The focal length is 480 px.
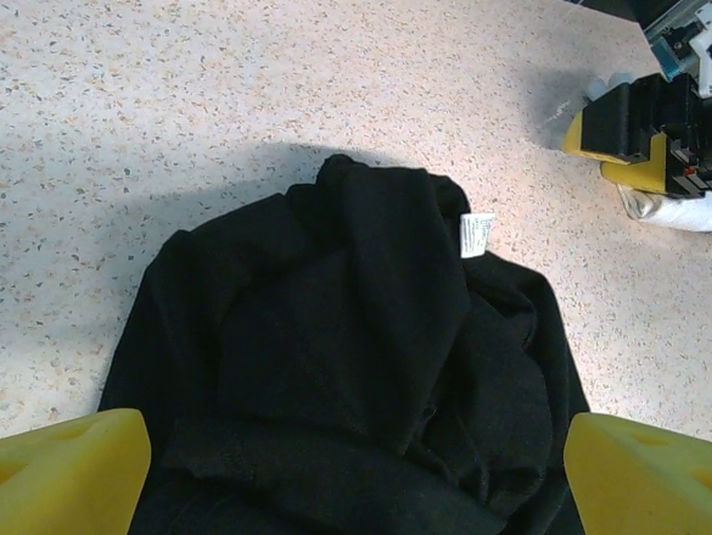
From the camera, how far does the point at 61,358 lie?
21.7cm

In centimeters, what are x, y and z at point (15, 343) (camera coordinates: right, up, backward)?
(-15.5, -3.4, -21.1)

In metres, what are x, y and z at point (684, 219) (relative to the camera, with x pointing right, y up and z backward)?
(0.317, 0.046, -0.457)

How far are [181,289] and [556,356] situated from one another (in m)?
0.193

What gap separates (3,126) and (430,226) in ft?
0.744

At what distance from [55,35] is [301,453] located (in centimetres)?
27.5

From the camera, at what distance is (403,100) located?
0.385m

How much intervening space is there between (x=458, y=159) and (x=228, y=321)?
0.823 ft

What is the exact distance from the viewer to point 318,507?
183mm

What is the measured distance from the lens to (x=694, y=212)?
0.454 metres

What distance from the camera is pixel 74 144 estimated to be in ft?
0.835

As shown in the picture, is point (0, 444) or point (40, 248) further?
point (40, 248)

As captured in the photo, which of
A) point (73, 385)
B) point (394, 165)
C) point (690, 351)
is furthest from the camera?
point (690, 351)

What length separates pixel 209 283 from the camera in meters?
0.218

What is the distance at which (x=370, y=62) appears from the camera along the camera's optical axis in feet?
1.260

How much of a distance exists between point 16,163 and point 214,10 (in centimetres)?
17.7

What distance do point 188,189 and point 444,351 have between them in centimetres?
17.6

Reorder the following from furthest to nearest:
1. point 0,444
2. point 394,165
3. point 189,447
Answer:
point 394,165, point 189,447, point 0,444

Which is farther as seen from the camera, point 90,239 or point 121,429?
point 90,239

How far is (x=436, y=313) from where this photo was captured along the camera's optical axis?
0.201 meters

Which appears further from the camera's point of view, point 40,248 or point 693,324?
point 693,324

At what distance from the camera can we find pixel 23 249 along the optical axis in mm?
226

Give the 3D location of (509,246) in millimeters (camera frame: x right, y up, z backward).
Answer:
(121, 16, -377)
